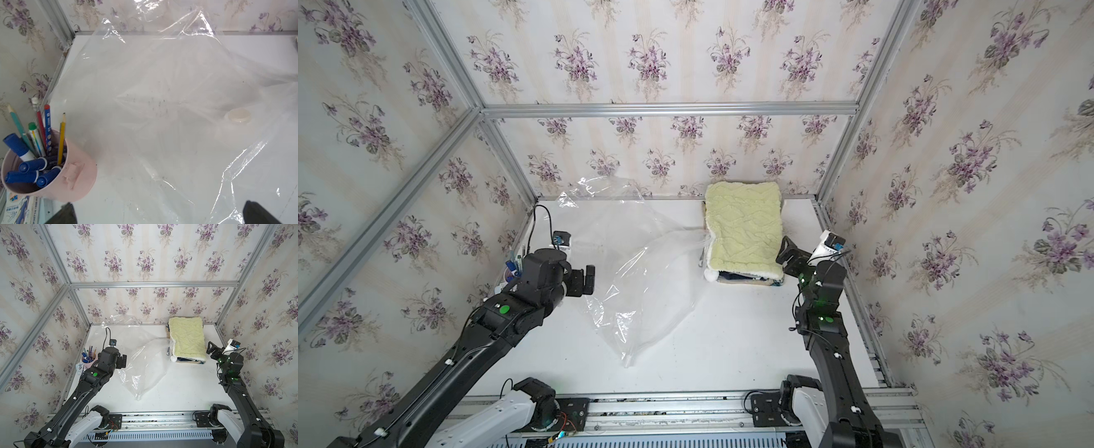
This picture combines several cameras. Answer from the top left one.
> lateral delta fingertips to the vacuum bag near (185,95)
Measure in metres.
0.054 m right
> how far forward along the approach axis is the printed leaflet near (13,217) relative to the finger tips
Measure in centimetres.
11.1 cm
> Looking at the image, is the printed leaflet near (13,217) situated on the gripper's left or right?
left
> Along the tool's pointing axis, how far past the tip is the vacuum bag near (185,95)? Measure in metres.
0.327 m
